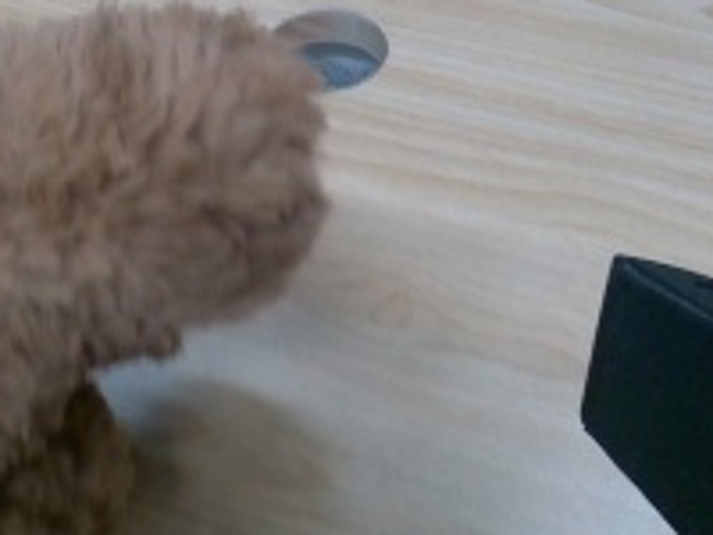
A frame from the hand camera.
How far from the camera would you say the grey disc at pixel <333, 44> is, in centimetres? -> Looks like 31.7 centimetres.
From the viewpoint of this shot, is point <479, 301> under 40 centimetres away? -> yep
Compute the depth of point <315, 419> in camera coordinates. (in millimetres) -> About 225 millimetres.
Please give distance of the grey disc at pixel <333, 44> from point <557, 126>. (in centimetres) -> 9.3 centimetres
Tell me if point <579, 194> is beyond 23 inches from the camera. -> nope
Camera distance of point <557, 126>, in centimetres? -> About 29.0 centimetres from the camera.
